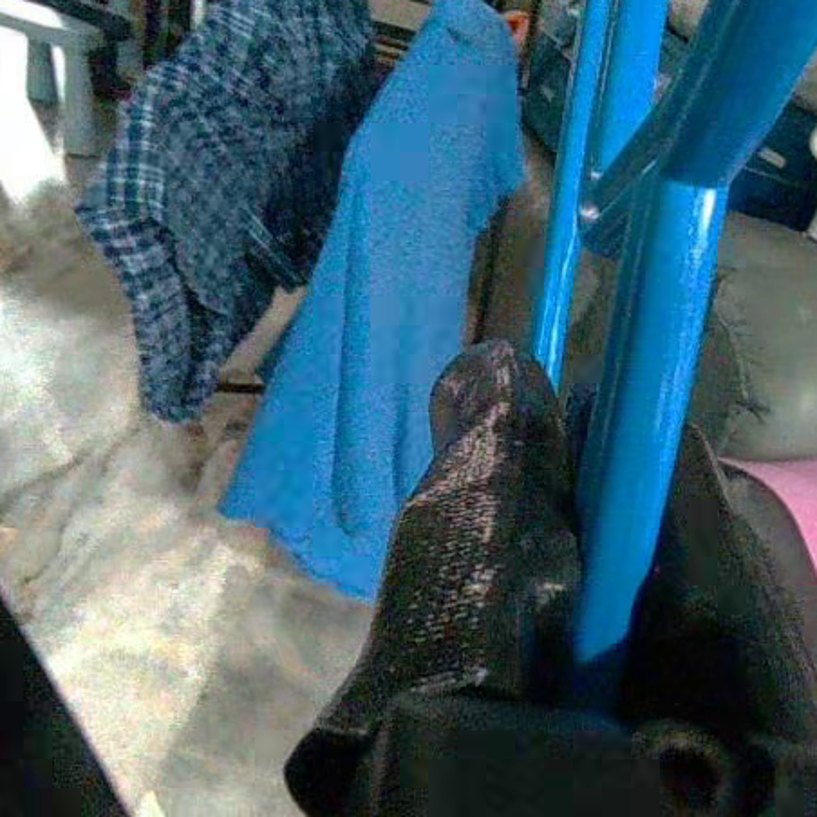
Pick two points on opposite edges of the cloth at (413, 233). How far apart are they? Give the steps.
Actual size ~ 51.4 cm
Edges: (298, 556), (493, 14)
Size in the image = sqrt((493 - 298)**2 + (556 - 14)**2) = 576 px
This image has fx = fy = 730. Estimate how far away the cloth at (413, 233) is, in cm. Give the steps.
Distance from the camera = focal length * actual size / size in the image = 730 * 51.4 / 576 = 65.1 cm
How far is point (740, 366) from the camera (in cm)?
76.0
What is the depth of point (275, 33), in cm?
52.3
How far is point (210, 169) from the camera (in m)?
0.539
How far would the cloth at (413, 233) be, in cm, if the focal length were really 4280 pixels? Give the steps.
Distance from the camera = focal length * actual size / size in the image = 4280 * 51.4 / 576 = 381.9 cm
